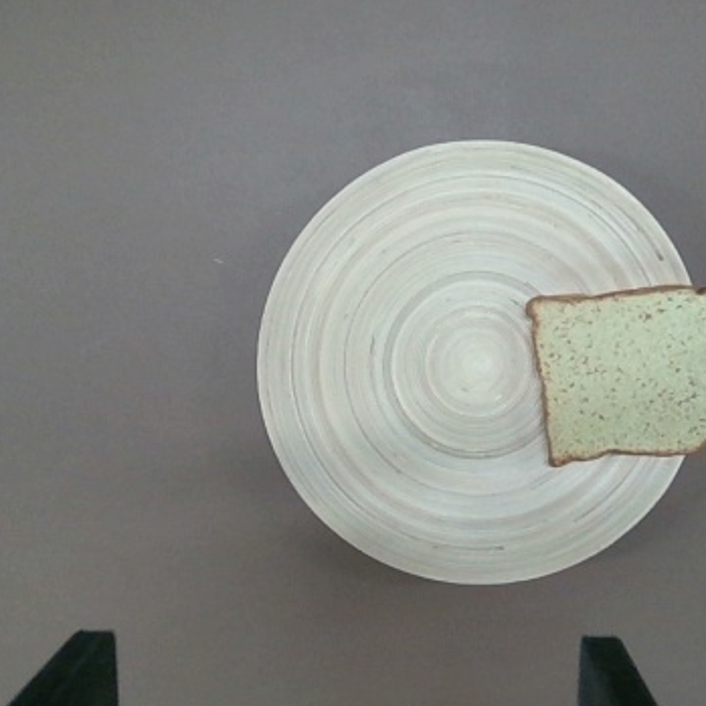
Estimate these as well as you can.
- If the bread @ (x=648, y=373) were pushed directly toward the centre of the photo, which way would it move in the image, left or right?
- Left.
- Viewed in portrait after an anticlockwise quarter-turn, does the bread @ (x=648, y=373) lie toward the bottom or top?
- Top.
